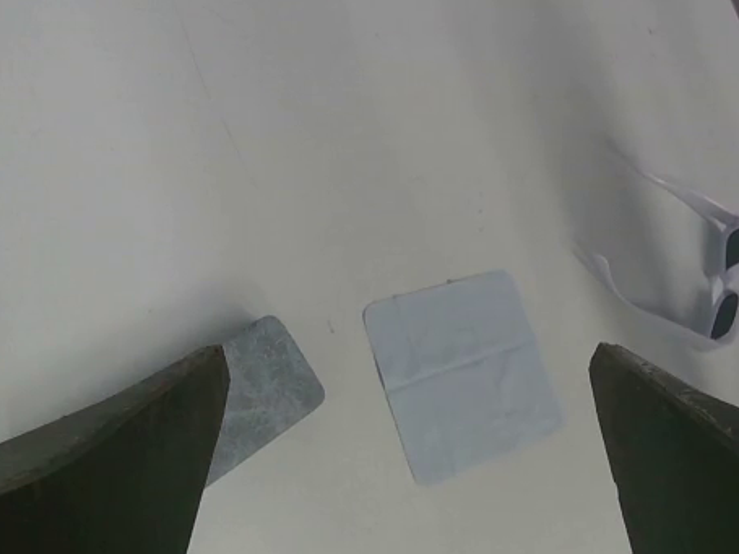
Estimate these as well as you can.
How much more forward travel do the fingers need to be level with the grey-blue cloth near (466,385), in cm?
15.8 centimetres more.
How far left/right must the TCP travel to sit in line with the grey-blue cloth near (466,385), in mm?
About 43 millimetres right, I think.
